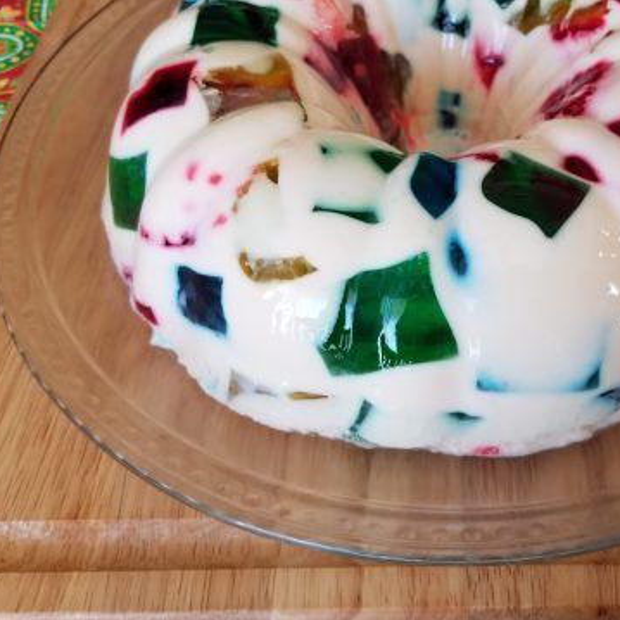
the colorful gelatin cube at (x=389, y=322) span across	4 cm
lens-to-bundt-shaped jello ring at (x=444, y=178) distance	54 cm
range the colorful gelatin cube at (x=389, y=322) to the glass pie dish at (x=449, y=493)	7 cm
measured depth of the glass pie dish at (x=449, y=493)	55 cm
